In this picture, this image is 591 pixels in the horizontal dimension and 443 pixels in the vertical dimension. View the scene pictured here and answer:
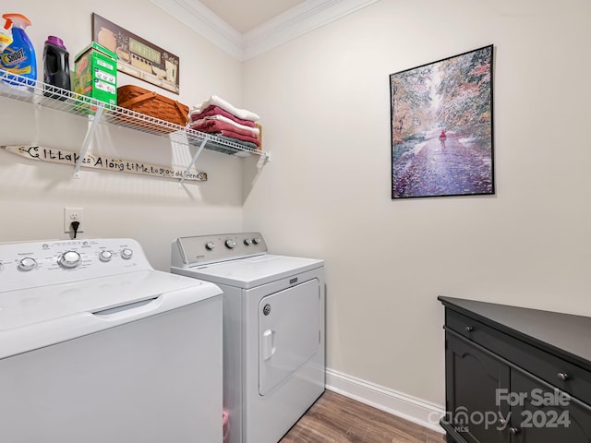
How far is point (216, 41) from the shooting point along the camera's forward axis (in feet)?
6.98

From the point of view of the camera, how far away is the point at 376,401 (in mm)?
1719

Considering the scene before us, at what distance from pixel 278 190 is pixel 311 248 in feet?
1.69

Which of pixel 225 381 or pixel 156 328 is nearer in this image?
pixel 156 328

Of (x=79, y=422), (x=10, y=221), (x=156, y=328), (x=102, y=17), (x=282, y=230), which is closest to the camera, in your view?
(x=79, y=422)

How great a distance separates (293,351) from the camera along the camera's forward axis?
1551mm

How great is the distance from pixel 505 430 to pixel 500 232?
0.82 metres

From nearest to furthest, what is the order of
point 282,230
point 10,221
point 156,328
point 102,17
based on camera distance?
1. point 156,328
2. point 10,221
3. point 102,17
4. point 282,230

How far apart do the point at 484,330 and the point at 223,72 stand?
234cm

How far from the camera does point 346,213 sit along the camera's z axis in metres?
1.84

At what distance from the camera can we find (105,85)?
1.26 metres

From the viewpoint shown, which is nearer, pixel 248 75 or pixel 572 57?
pixel 572 57

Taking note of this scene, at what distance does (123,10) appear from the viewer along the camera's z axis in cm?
158

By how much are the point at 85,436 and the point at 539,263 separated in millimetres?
1791

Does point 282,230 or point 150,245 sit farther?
point 282,230

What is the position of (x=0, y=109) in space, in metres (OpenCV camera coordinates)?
(-1.23, -0.47, 1.18)

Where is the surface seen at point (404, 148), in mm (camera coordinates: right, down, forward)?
(620, -420, 1621)

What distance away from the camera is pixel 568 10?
1.23 m

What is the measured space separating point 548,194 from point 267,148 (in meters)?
1.71

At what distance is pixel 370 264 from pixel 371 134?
802 mm

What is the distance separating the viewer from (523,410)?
101 cm

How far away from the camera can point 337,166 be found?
1.88m

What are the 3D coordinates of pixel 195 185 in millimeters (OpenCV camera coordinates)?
(-702, -256, 1986)
